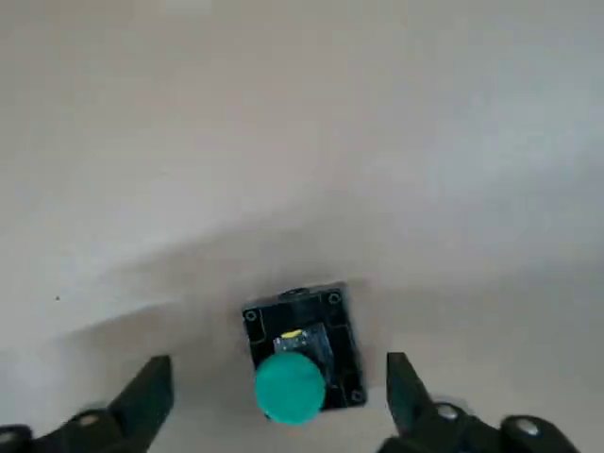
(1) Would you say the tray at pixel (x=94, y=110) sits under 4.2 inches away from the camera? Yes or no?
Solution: No tray in this image
(2) Find a button and give the pixel.
Solution: (x=299, y=363)
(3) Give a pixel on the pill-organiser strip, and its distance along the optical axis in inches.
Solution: No pill-organiser strip visible
